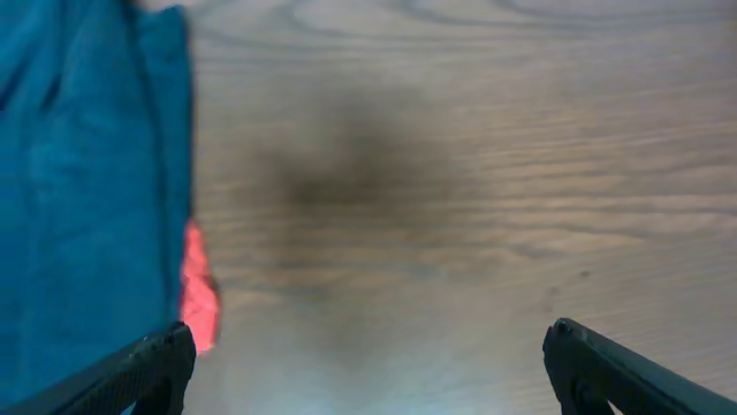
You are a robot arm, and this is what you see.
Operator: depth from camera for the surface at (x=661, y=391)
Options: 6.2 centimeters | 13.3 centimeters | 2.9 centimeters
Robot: 6.2 centimeters
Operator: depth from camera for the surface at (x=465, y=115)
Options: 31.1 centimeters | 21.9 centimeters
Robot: 31.1 centimeters
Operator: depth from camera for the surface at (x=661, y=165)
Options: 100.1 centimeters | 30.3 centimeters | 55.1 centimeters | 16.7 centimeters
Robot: 30.3 centimeters
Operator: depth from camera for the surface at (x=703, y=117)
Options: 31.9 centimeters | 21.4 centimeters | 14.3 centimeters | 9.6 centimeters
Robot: 31.9 centimeters
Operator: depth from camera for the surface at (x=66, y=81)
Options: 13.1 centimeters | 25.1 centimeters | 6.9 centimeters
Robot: 25.1 centimeters
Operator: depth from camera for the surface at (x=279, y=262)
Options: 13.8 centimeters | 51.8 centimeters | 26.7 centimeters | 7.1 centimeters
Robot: 26.7 centimeters
